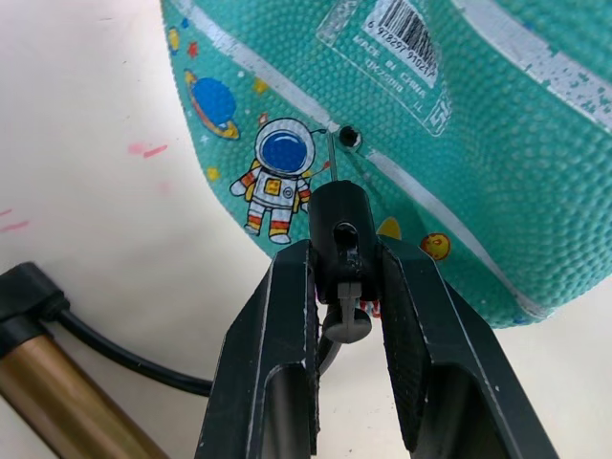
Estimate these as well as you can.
Estimate the distance from the camera to the point at x=301, y=31. In inches, please. Answer in JSON.
Answer:
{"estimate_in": 4.4}
Estimate the distance from the camera to the point at x=66, y=339. In inches, please. Answer in JSON.
Answer:
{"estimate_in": 7.8}
Estimate the distance from the camera to the point at x=364, y=119. In inches, please. Answer in JSON.
Answer:
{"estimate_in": 4.5}
Estimate the distance from the camera to the point at x=44, y=368. In inches, please. Answer in JSON.
Answer:
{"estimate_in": 7.0}
Estimate the distance from the camera to the point at x=277, y=200. In inches, please. Answer in JSON.
Answer:
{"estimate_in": 4.9}
Estimate the distance from the camera to the point at x=68, y=379. In inches, please. Answer in JSON.
Answer:
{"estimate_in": 7.0}
Along the viewing direction, how far away is the point at x=406, y=219 in inches? Answer in JSON.
Answer:
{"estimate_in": 4.5}
